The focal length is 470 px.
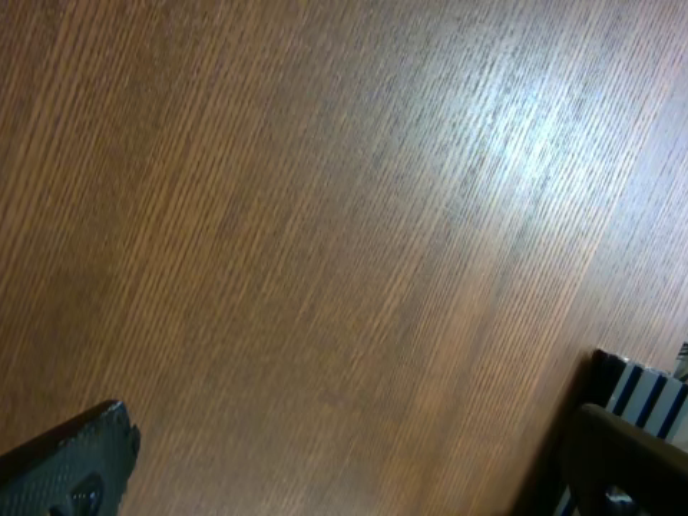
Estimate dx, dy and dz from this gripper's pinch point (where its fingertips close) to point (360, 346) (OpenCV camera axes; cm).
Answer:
(0.7, 0.9, 13.3)

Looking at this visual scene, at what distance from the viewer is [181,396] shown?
21.2cm

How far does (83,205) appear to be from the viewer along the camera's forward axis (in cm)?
18.5

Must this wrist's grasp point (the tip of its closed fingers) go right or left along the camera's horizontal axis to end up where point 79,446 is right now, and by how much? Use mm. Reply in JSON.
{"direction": "left", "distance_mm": 44}

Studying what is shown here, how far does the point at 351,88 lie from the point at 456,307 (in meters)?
0.12

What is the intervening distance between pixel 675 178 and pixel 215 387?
269 mm

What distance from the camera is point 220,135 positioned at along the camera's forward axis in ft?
0.63

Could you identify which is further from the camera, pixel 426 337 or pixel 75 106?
pixel 426 337

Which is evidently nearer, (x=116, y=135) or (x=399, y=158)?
(x=116, y=135)

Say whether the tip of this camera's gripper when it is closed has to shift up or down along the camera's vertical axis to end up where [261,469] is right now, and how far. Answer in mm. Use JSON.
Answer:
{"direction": "down", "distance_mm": 70}

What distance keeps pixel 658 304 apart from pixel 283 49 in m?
0.25

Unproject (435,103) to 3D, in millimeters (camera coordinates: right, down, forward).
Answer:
(42, -71, 212)

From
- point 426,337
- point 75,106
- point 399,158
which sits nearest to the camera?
point 75,106

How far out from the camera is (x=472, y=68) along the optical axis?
21.3 cm

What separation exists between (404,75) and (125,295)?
15.4cm

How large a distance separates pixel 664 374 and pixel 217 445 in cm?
24.6

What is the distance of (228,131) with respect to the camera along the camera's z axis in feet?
0.63

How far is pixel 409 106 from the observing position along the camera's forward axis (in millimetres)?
209

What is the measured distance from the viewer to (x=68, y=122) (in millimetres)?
178

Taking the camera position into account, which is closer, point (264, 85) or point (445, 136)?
point (264, 85)

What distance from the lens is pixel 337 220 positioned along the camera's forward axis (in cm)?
21.2

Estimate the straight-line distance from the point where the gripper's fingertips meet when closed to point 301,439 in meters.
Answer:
0.15

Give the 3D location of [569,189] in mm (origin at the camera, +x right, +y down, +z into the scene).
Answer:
(117, -35, 239)

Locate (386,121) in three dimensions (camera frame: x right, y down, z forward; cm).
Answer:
(1.9, -6.1, 20.8)

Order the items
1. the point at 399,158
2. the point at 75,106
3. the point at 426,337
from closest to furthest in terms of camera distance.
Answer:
the point at 75,106 → the point at 399,158 → the point at 426,337

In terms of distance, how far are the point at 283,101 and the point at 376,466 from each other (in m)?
0.19

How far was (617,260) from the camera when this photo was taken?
257mm
